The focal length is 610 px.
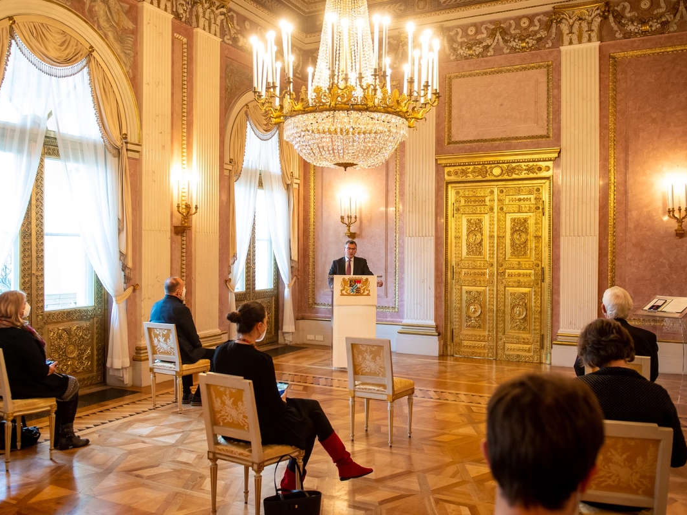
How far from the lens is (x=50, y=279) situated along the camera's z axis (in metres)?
5.82

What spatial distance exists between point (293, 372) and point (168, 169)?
2809 millimetres

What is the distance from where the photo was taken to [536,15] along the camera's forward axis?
8.23m

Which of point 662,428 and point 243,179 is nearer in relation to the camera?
point 662,428

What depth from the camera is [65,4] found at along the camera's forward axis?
18.4ft

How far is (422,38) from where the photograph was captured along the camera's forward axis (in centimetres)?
480

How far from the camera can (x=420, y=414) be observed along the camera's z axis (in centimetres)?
553

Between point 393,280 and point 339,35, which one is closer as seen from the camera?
point 339,35

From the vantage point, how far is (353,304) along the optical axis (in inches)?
281

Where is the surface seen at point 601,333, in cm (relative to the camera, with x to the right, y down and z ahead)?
(112, 33, 266)

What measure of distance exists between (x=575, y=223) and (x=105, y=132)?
5821 millimetres

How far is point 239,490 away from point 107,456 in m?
1.17

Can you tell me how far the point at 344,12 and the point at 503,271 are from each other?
4.69 m

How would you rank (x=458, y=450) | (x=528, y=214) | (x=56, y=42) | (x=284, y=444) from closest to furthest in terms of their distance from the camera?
(x=284, y=444) → (x=458, y=450) → (x=56, y=42) → (x=528, y=214)

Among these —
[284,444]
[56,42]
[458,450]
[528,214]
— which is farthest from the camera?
[528,214]

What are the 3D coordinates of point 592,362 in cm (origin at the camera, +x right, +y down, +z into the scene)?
(108, 46, 267)

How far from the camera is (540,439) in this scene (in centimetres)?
101

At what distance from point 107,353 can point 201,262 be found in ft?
5.19

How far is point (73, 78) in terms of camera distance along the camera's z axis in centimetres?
578

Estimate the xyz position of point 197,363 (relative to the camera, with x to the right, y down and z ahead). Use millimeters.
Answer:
(-1357, 987, 5633)

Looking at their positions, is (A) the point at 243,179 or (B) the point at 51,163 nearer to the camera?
(B) the point at 51,163

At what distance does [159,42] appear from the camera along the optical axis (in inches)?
263

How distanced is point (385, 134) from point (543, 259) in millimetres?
4077
